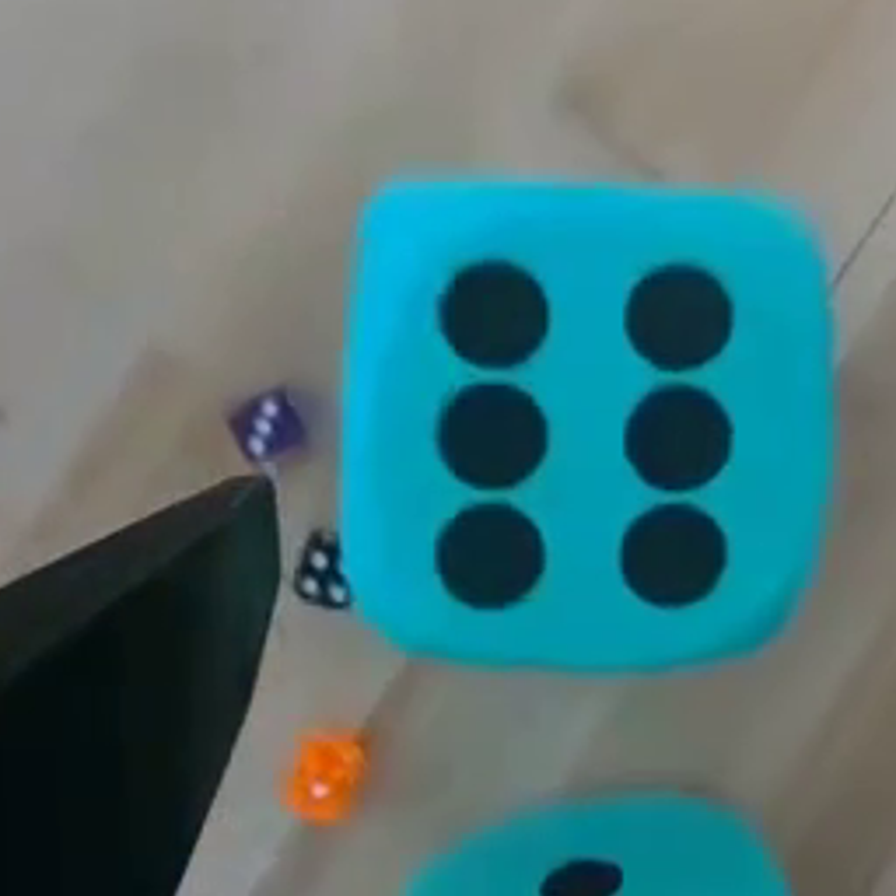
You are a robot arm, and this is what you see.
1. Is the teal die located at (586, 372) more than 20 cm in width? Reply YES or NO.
NO
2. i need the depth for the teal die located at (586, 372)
17.8 cm
